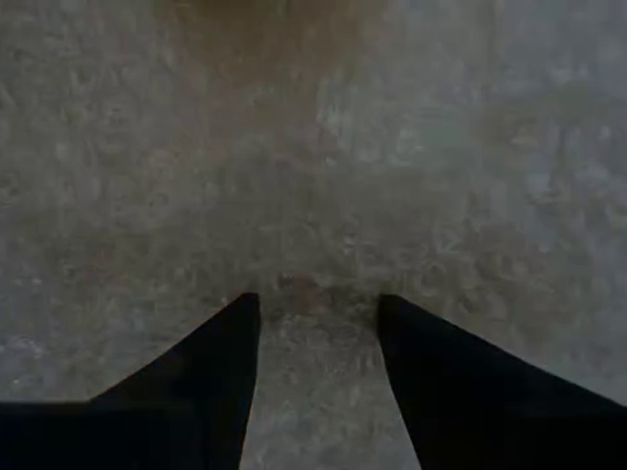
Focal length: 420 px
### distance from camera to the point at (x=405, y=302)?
From the look of it, the point at (x=405, y=302) is 4.0 inches from the camera.

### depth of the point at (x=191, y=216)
Measured from the camera, the point at (x=191, y=216) is 4.1 inches away.

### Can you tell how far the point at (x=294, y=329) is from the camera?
The range from the camera to the point at (x=294, y=329) is 4.3 inches.

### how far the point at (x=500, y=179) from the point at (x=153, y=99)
The distance from the point at (x=500, y=179) to the point at (x=153, y=99) is 3.5 inches.

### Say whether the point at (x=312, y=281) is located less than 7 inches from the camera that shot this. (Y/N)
Y

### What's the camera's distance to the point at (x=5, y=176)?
From the look of it, the point at (x=5, y=176) is 3.9 inches from the camera.

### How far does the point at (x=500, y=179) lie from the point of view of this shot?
In this image, the depth of the point at (x=500, y=179) is roughly 4.4 inches.

